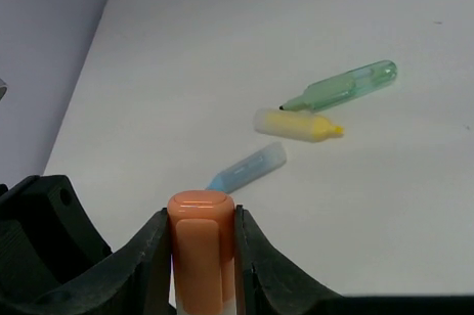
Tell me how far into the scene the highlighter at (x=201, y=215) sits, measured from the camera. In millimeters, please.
about 137 mm
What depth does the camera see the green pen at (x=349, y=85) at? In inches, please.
about 14.7 in
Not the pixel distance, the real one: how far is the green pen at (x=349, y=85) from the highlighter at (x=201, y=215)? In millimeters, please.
about 284 mm
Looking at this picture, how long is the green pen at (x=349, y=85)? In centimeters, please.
about 11.4 cm
